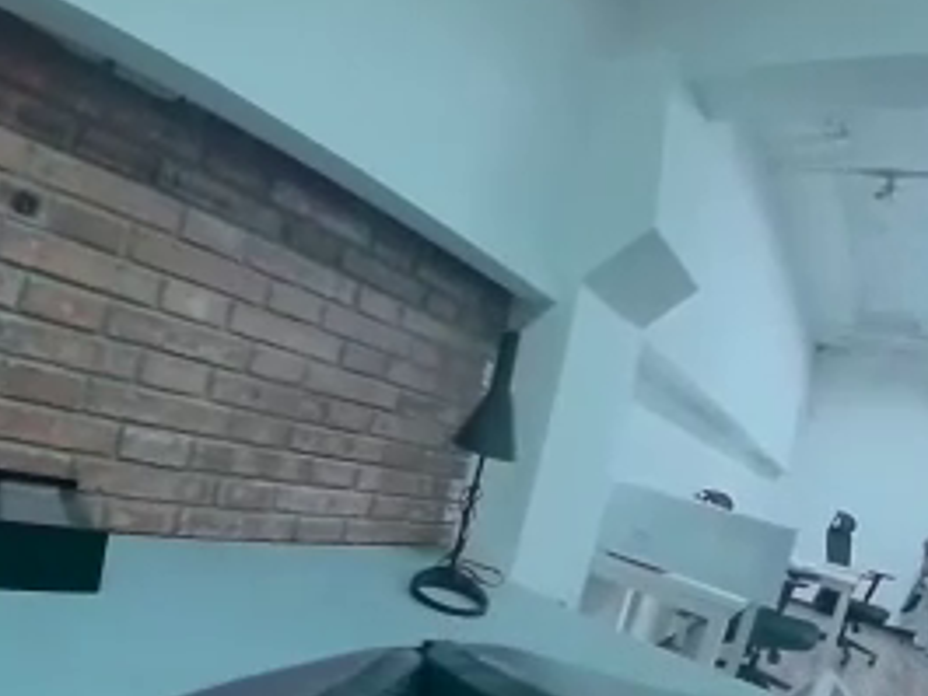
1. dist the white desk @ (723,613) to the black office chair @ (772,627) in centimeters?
138.0 centimeters.
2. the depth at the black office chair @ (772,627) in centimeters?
221.7 centimeters.
